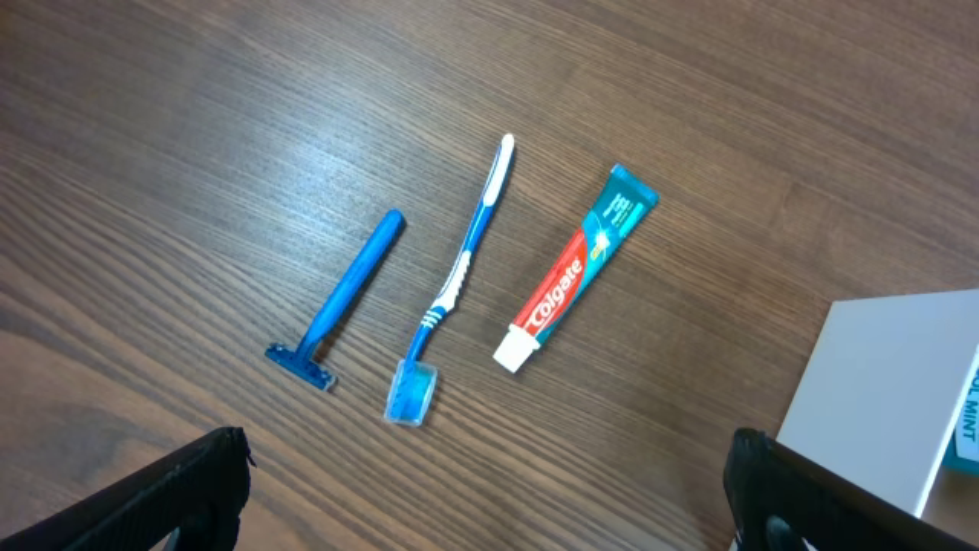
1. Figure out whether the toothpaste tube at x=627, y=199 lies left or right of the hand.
right
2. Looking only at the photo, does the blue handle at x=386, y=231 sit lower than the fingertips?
no
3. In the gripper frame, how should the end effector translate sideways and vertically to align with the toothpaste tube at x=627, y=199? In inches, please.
3.4 inches right and 0.8 inches down
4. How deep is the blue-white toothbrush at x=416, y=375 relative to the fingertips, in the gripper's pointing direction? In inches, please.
6.4 inches
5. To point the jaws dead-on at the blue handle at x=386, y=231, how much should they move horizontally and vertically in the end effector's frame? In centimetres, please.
6.2 centimetres left and 3.4 centimetres down
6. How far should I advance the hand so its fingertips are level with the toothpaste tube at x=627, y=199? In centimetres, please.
22.8 centimetres
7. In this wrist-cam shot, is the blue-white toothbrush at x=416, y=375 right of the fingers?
no
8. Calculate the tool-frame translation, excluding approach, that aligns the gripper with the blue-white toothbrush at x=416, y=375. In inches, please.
1.7 inches left and 4.2 inches down
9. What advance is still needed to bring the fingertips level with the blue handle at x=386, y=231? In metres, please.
0.207 metres
